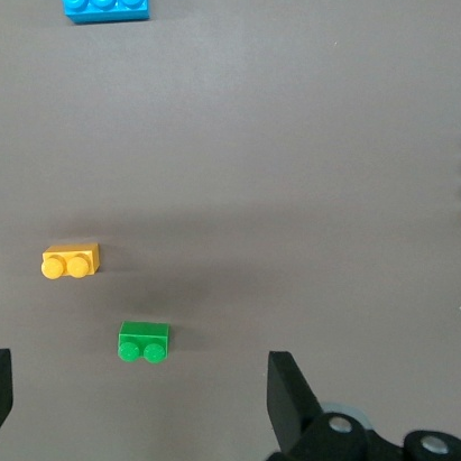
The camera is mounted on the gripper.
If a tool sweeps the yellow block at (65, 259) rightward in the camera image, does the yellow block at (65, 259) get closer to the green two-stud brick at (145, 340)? yes
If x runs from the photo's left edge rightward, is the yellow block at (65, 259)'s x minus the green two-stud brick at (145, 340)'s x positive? no
